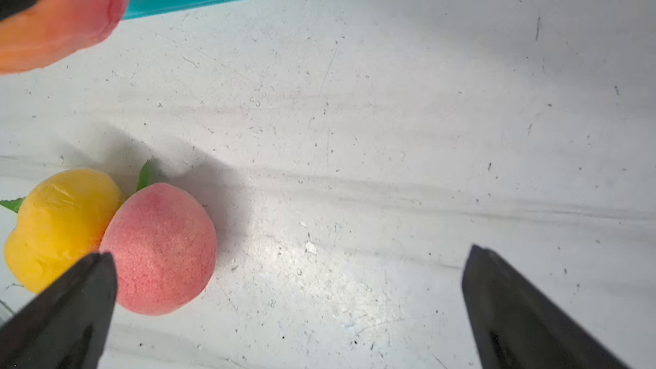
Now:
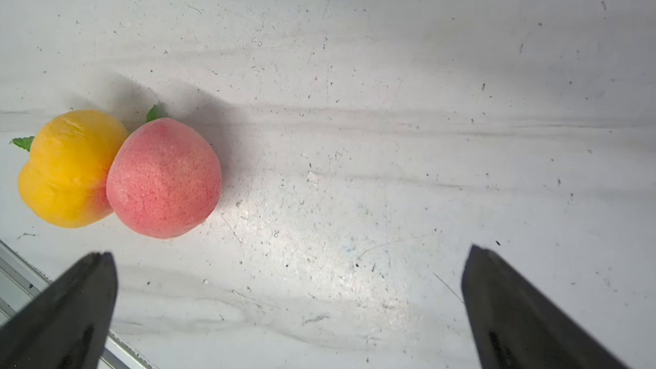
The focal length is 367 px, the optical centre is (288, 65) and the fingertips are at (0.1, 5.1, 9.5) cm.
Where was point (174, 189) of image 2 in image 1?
[167, 270]
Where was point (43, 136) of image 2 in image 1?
[31, 206]
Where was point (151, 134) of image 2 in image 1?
[144, 207]
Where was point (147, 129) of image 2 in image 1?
[140, 200]
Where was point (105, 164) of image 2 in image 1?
[96, 234]
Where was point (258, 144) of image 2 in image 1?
[255, 209]
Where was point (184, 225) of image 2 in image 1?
[177, 304]
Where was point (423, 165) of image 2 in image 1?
[426, 243]
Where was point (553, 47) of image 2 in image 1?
[562, 130]
